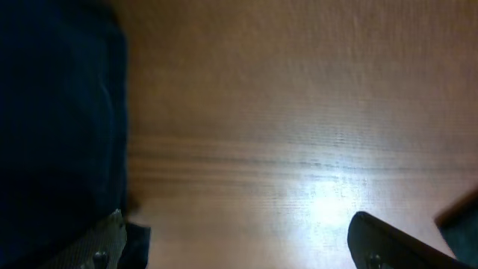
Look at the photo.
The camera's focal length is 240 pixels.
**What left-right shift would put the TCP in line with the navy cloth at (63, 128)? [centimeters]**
11.8 cm left

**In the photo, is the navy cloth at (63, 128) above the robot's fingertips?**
Yes

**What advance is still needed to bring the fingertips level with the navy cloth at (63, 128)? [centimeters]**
Approx. 7.7 cm

